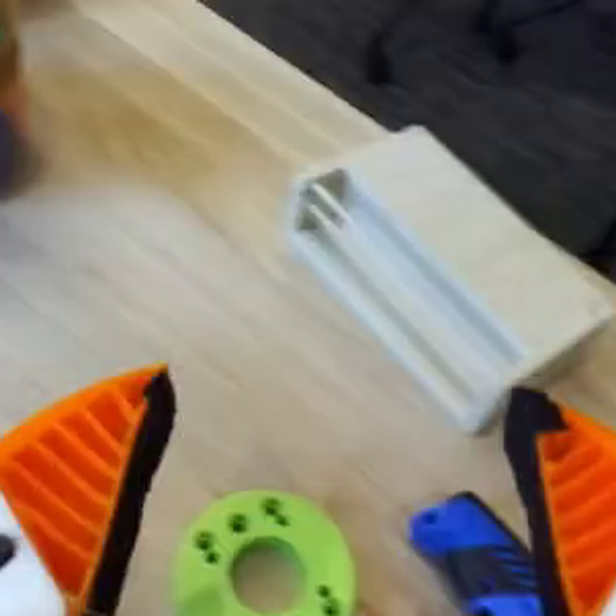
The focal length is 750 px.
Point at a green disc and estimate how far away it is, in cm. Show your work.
Position in the image: (258, 518)
Opposite edges: (174, 564), (353, 564)
Size in the image = 353 − 174 = 179 px
Actual size ≈ 8.6 cm
Depth = focal length × actual size / size in the image = 750 × 8.6 / 179 = 36.0 cm
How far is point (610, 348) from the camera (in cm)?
50.6
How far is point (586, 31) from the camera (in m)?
2.401
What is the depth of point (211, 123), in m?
0.551
